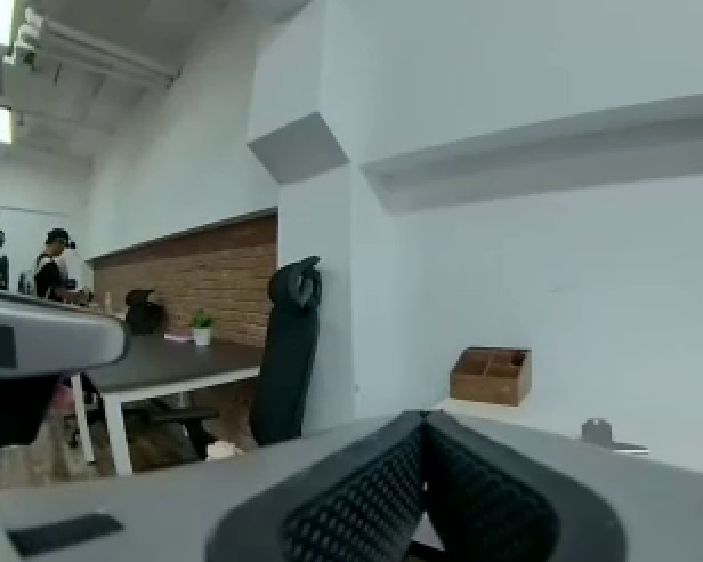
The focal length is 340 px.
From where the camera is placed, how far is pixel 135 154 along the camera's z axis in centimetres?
300.3

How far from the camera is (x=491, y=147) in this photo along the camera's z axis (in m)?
0.874

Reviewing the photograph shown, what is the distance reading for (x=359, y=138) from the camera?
106.0cm

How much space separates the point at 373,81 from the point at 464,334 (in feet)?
2.857

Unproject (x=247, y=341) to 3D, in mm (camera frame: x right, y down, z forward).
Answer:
(-527, 306, 1762)

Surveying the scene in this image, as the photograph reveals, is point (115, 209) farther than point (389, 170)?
Yes

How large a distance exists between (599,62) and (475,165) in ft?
1.492

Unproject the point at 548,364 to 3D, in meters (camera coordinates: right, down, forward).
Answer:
(0.520, 0.236, 0.821)

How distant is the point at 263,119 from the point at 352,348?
827mm

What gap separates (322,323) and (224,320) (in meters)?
1.004

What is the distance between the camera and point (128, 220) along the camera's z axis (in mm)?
2965

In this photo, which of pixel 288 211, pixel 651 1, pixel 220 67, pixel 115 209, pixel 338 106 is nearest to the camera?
pixel 651 1

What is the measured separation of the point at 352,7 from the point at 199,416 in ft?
5.399

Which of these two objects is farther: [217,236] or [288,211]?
[217,236]

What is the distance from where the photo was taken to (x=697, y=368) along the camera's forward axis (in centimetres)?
56.2

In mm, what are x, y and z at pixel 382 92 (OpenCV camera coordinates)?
(82, -600, 1005)

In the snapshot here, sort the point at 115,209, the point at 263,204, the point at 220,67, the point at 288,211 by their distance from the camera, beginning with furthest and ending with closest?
1. the point at 115,209
2. the point at 220,67
3. the point at 263,204
4. the point at 288,211

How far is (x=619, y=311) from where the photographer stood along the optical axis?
0.695 m

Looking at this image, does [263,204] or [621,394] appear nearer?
[621,394]

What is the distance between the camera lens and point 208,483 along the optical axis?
76mm

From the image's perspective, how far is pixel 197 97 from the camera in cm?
211.1

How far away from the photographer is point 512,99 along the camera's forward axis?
0.728 m

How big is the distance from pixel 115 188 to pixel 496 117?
406.6cm
